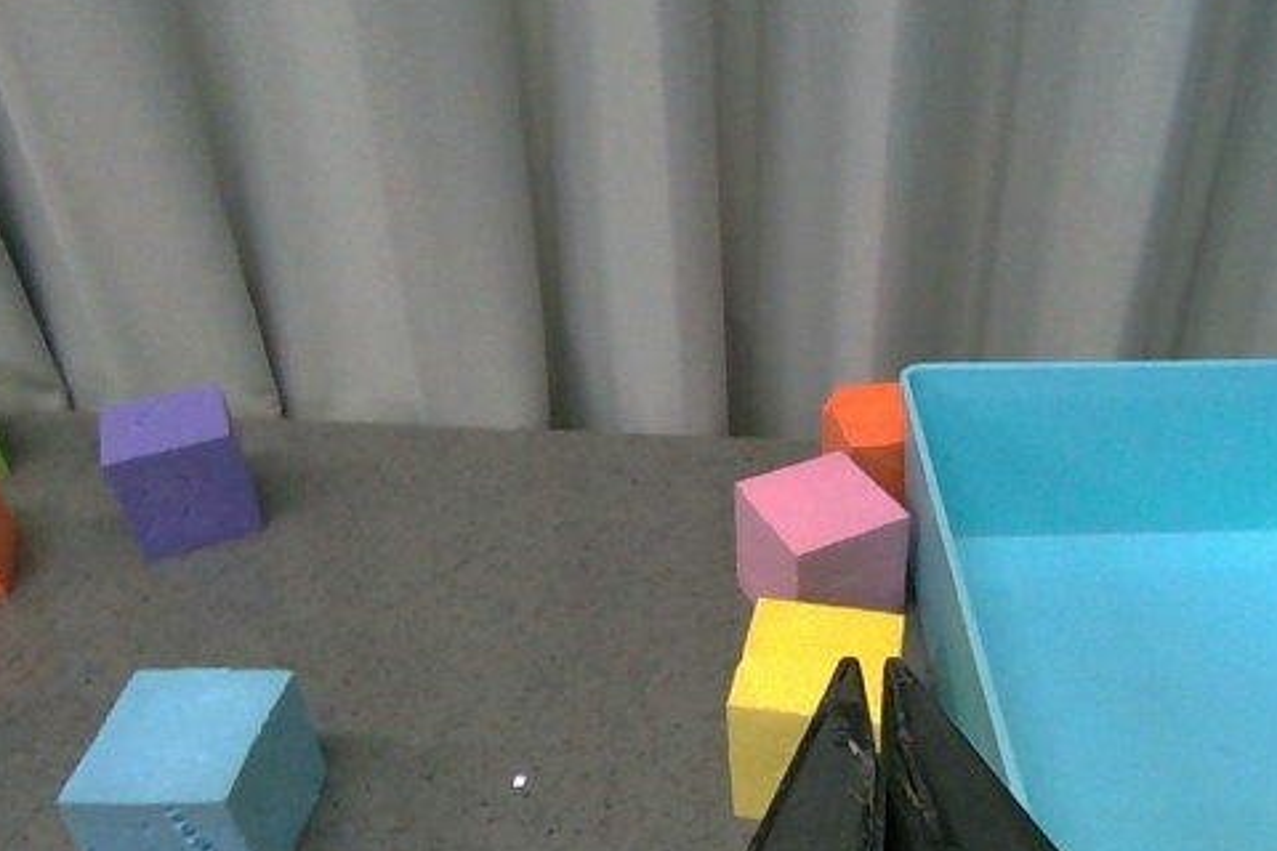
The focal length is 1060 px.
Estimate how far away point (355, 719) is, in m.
0.456
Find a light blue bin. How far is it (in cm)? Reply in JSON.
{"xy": [1273, 647], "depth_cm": 49.0}
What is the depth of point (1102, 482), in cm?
55.0
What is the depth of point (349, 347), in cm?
64.6
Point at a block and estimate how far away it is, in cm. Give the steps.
Pixel: (184, 807)
Edges: (65, 785), (320, 785)
Span in pixels = 320 − 65 = 255 px
Physical span ≈ 8.8 cm
Distance = focal length × physical span ÷ span in pixels = 1060 × 8.8 ÷ 255 = 36.6 cm
